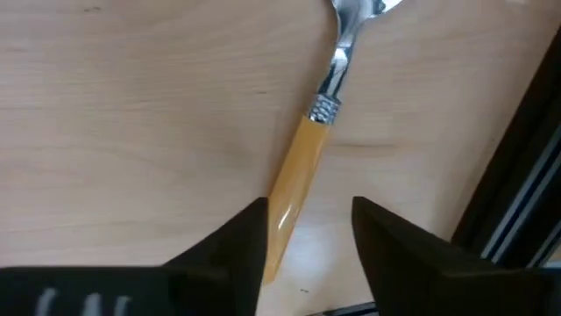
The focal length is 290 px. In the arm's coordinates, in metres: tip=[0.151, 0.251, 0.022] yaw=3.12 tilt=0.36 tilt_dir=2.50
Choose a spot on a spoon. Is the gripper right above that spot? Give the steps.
Spoon: pixel (308, 144)
Where the gripper would land: (293, 180)
Gap right in the picture ≈ 0.007 m
Gap up in the picture ≈ 0.016 m
Picture right, in the arm's axes = (cos(yaw), sin(yaw)) = (cos(3.12), sin(3.12)) = (-1.000, 0.022)
Picture up, in the arm's axes = (-sin(yaw), cos(yaw)) = (-0.022, -1.000)
Move = gap right × picture right + gap up × picture up = 0.007 × (-1.000, 0.022) + 0.016 × (-0.022, -1.000) = (-0.007, -0.016) m
New position = tip + move = (0.151, 0.251) + (-0.007, -0.016) = (0.144, 0.235) m
Distance to move = √((-0.007)² + (-0.016)²) = 0.017 m
Lined up (within 0.02 m)? 0.017 < 0.02, so yes
